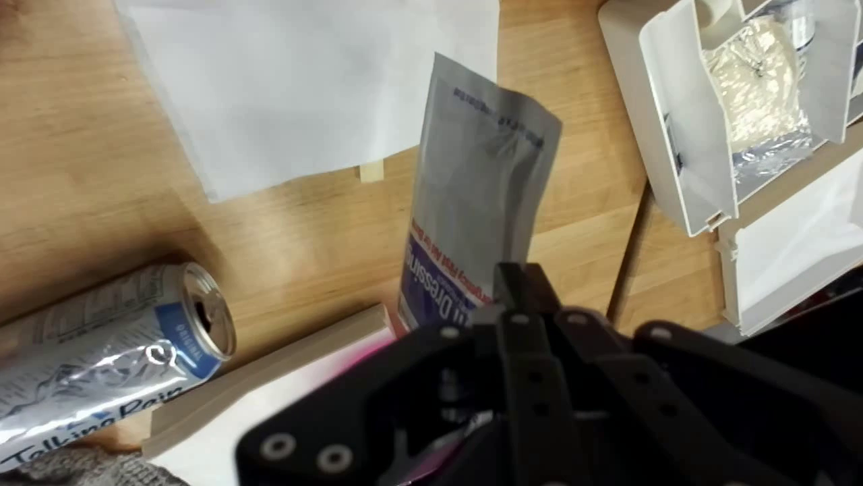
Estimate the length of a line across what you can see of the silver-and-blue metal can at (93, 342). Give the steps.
True span ≈ 6.4 cm
Opposite edges: (74, 297), (126, 417)
Span in the image = √((126 − 74)² + (417 − 297)²) = 131 px
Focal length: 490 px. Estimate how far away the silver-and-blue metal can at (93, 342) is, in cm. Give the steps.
Depth = focal length × true span / span in the image = 490 × 6.4 / 131 = 23.9 cm
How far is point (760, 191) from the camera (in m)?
0.451
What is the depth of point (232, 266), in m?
0.289
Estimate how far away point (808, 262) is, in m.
0.590
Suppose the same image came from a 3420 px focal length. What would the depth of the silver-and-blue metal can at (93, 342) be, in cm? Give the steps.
Depth = focal length × true span / span in the image = 3420 × 6.4 / 131 = 167.1 cm
